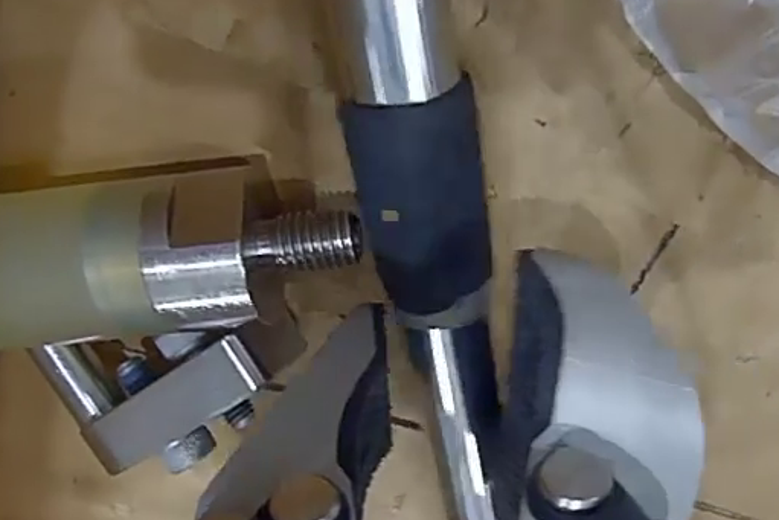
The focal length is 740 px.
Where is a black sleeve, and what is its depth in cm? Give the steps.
Position in the image: (421, 186)
Edge pixels: (406, 104), (453, 323)
Span in the image = √((453 − 406)² + (323 − 104)²) = 224 px
True span ≈ 3.3 cm
Depth = focal length × true span ÷ span in the image = 740 × 3.3 ÷ 224 = 10.9 cm
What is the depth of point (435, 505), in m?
0.169
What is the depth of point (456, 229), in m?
0.112
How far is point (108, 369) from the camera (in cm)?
13.7
